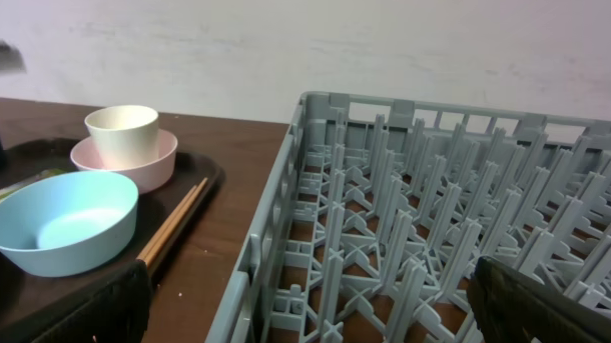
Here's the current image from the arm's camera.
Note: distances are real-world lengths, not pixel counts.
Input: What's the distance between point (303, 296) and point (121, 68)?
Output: I'd say 55.5 cm.
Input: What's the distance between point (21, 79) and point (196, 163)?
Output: I'd say 46.6 cm.
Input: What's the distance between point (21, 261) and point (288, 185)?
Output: I'd say 22.7 cm.
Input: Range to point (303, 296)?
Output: Around 27.4 cm.
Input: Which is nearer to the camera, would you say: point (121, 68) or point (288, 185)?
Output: Point (288, 185) is closest.
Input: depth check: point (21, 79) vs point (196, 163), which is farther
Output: Point (21, 79) is the more distant one.
